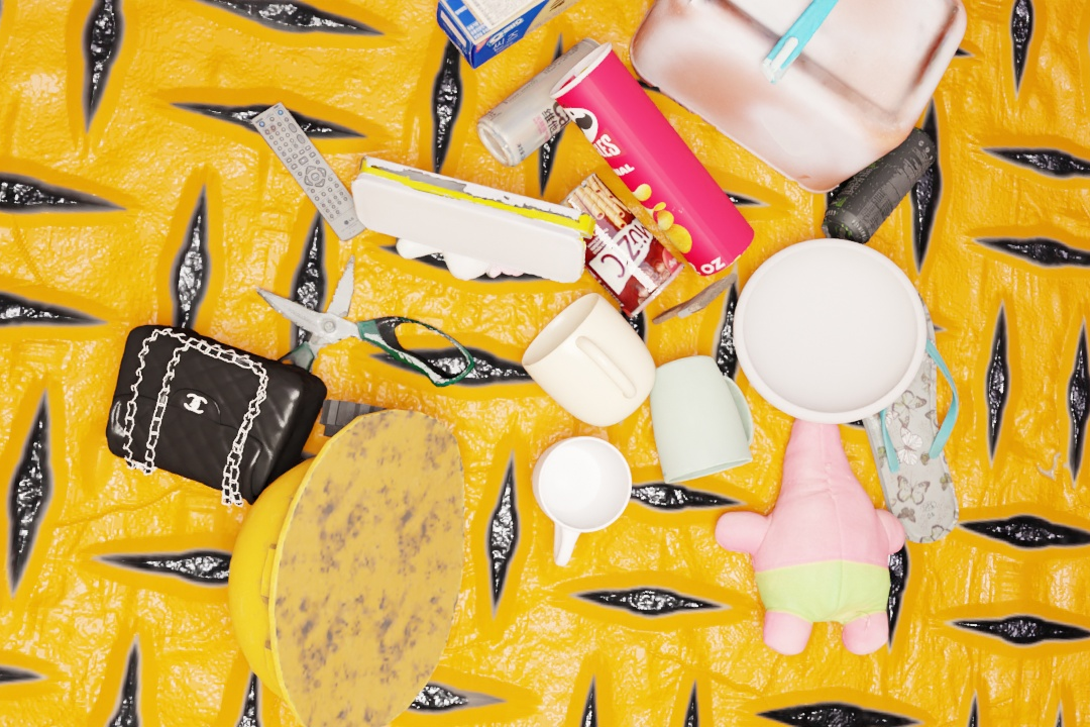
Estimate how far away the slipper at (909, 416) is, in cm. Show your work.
Edges: (923, 309), (922, 542)
Real span across the view ≈ 23.2 cm
Span in the image = √((923 − 922)² + (542 − 309)²) = 233 px
Focal length ≈ 930 px
Distance = focal length × real span / span in the image = 930 × 23.2 / 233 = 92.6 cm
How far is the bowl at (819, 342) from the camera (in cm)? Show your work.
Edges: (733, 327), (928, 327)
Real span across the view ≈ 18.7 cm
Span in the image = 928 − 733 = 195 px
Distance = focal length × real span / span in the image = 930 × 18.7 / 195 = 89.2 cm
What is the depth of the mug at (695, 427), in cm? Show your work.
Edges: (687, 356), (714, 473)
Real span across the view ≈ 11.3 cm
Span in the image = √((714 − 687)² + (473 − 356)²) = 120 px
Distance = focal length × real span / span in the image = 930 × 11.3 / 120 = 87.6 cm
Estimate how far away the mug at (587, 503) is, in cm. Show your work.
Edges: (566, 438), (566, 564)
Real span across the view ≈ 11.3 cm
Span in the image = 564 − 438 = 126 px
Distance = focal length × real span / span in the image = 930 × 11.3 / 126 = 83.4 cm
